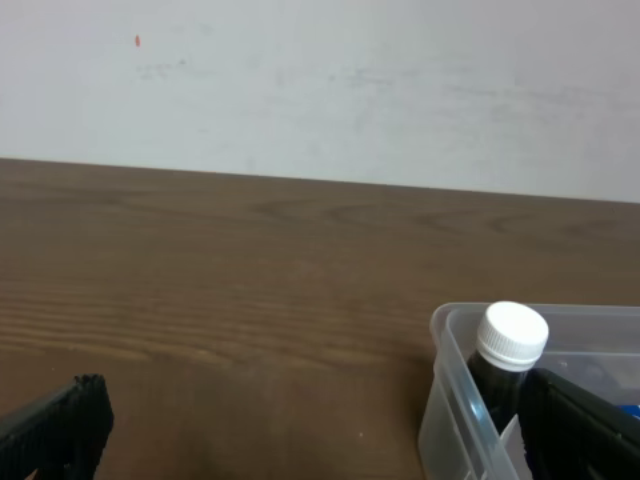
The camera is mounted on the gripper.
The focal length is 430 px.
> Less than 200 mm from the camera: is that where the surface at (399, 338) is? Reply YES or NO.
NO.
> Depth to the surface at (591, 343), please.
The surface at (591, 343) appears at a camera distance of 270 mm.
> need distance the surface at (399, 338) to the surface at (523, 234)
As the crow flies, the surface at (399, 338) to the surface at (523, 234) is 276 mm.
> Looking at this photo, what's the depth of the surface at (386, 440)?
The distance between the camera and the surface at (386, 440) comes out to 281 mm.
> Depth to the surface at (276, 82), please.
Seen from the camera, the surface at (276, 82) lies at a depth of 549 mm.
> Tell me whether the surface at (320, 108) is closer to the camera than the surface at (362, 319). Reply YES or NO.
NO.
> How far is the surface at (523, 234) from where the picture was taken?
The distance from the camera to the surface at (523, 234) is 547 mm.
